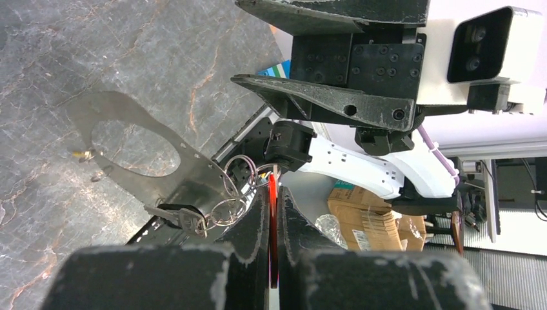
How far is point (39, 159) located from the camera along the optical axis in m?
0.319

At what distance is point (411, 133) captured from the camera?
35.9cm

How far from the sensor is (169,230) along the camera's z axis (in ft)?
1.429

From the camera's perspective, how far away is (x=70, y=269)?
0.105ft

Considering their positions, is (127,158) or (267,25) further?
(267,25)

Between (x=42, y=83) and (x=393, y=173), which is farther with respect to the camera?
(x=393, y=173)

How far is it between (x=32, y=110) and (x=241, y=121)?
331 mm

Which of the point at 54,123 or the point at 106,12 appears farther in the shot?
the point at 106,12

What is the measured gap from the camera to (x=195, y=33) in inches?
19.63

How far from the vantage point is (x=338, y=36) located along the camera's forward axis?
21.2 centimetres

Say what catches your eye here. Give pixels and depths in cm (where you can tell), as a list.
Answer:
- tiny gold key (80, 154): 35.0 cm
- black-headed key (182, 217)

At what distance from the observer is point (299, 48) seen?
229 millimetres

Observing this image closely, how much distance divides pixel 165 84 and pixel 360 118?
1.186 ft

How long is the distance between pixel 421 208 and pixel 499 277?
3798 mm

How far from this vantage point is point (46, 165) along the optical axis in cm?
32.3

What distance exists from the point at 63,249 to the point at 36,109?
16.8 cm

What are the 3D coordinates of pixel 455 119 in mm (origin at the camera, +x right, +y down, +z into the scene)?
(415, -86, 646)

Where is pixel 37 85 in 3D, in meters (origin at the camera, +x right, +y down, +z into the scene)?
(-0.280, -0.082, 0.321)
